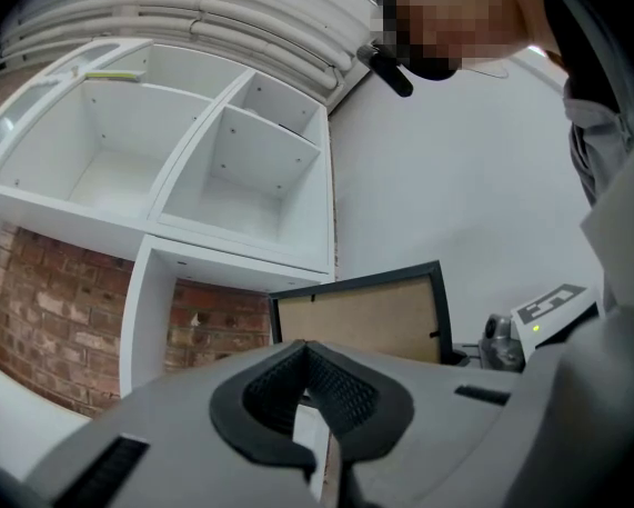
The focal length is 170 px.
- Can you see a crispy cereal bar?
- No
